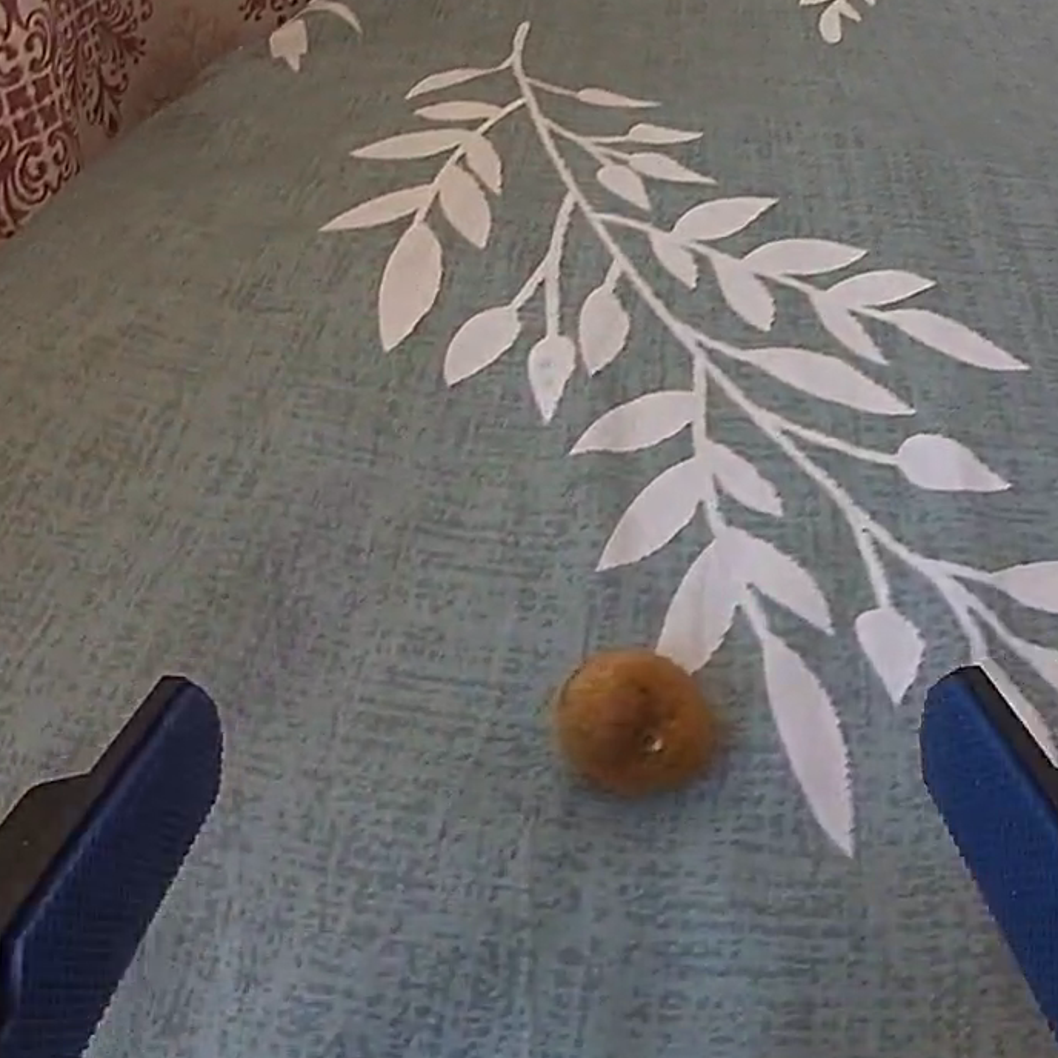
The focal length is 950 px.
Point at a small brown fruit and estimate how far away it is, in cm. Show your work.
Pixel: (635, 725)
Edges: (554, 735), (715, 709)
Apparent size = sqrt((715 - 554)**2 + (735 - 709)**2) = 163 px
True size ~ 2.8 cm
Depth = focal length * true size / apparent size = 950 * 2.8 / 163 = 16.3 cm
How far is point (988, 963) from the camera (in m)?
0.130
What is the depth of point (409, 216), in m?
0.286
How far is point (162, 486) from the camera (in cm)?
20.4
